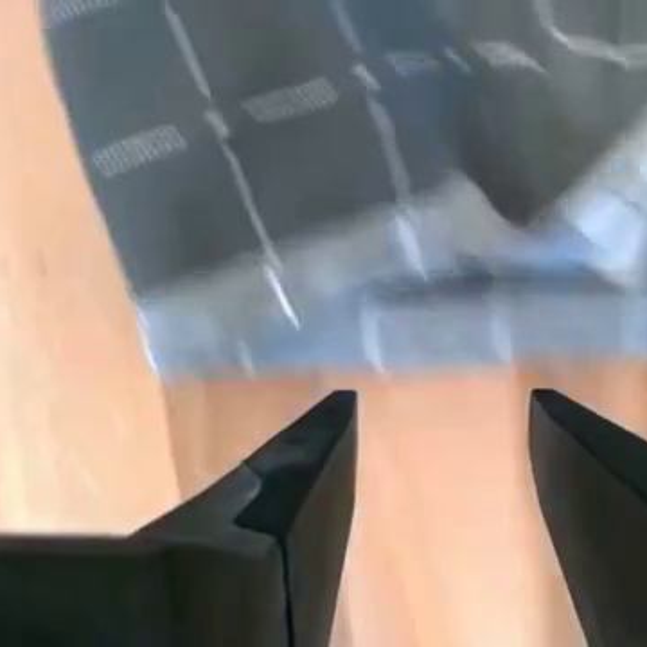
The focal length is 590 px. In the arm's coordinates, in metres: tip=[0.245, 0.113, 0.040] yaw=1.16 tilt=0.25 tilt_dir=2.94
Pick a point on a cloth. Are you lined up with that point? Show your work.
Cloth: pixel (333, 144)
Spot straight below the gripper: (442, 374)
Gap right in the picture ≈ -0.027 m
Gap up in the picture ≈ 0.058 m
Picture right, in the arm's axes = (cos(yaw), sin(yaw)) = (cos(1.16), sin(1.16)) = (0.399, 0.917)
Picture up, in the arm's axes = (-sin(yaw), cos(yaw)) = (-0.917, 0.399)
Move = gap right * picture right + gap up * picture up = -0.027 * (0.399, 0.917) + 0.058 * (-0.917, 0.399) = (-0.064, -0.002) m
Target = tip + move = (0.245, 0.113) + (-0.064, -0.002) = (0.181, 0.111) m
Distance to move = sqrt((-0.064)^2 + (-0.002)^2) = 0.064 m
Lined up (within 0.02 m)? 0.064 >= 0.02, so no
